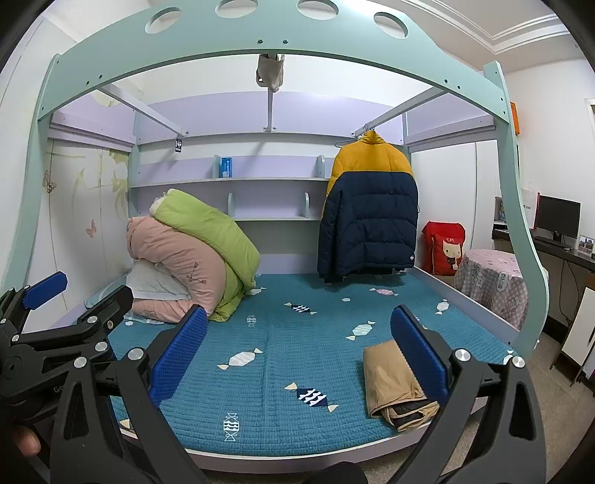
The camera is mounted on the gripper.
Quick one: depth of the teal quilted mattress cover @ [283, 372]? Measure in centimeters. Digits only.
66.5
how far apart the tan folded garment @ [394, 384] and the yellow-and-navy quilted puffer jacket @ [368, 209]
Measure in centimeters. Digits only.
89.9
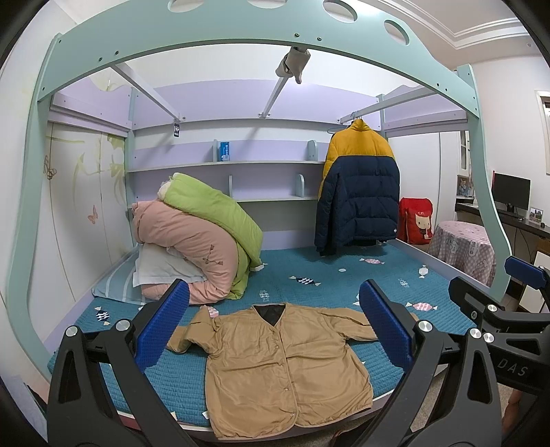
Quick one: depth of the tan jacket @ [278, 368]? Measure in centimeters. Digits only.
52.4
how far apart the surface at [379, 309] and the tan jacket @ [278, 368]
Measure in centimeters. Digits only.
58.8
